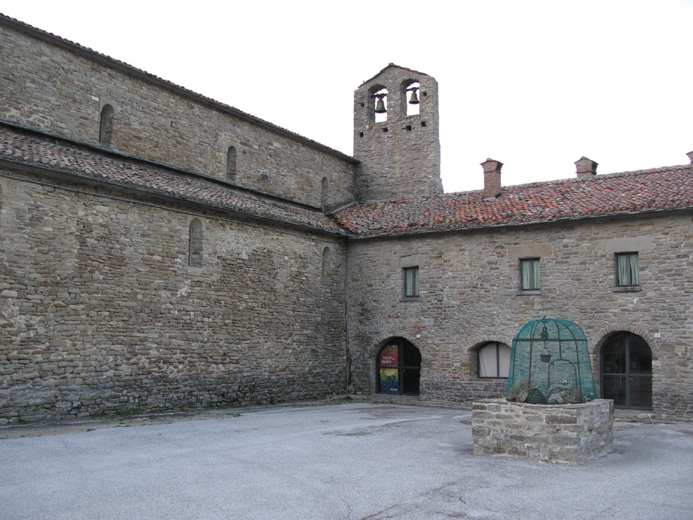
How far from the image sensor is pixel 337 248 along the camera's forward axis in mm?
21344

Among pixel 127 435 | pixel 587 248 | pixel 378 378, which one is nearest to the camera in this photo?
pixel 127 435

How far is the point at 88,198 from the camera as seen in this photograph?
14414mm

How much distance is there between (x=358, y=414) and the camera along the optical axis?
1661 centimetres

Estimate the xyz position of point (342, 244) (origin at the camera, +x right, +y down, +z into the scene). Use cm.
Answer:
(-12, -51, 2162)

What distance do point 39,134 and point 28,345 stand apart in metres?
5.31

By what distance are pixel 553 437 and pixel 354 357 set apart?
11.9 meters

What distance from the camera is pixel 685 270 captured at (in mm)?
16109

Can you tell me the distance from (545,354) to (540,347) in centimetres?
38

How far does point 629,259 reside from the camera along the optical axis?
17.0 meters

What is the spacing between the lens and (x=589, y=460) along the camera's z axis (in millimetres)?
9891

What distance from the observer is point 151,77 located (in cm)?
1802

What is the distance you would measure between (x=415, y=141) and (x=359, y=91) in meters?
3.30

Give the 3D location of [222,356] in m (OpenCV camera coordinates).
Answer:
(-3.28, 2.55, 17.08)

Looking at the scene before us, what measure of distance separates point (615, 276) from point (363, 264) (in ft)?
25.5

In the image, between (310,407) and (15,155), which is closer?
(15,155)

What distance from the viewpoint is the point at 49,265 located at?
1359 cm

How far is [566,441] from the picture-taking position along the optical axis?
963 centimetres

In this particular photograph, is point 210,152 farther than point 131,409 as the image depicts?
Yes

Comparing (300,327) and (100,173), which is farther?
(300,327)

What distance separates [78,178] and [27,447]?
6.00m

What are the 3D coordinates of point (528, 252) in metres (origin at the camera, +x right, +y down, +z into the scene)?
(5.17, -0.22, 18.33)

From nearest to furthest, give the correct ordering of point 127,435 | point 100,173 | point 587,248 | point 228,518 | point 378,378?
1. point 228,518
2. point 127,435
3. point 100,173
4. point 587,248
5. point 378,378
